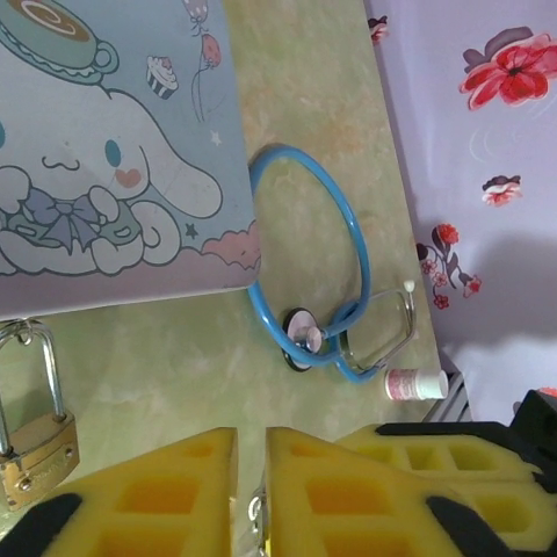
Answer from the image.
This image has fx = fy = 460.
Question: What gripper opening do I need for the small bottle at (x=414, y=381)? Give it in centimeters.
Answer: ~2.8 cm

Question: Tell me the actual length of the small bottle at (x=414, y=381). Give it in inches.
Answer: ~2.2 in

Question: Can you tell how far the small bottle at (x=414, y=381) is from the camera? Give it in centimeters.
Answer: ~42.1 cm

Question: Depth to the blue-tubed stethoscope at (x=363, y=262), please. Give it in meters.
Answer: ~0.421 m

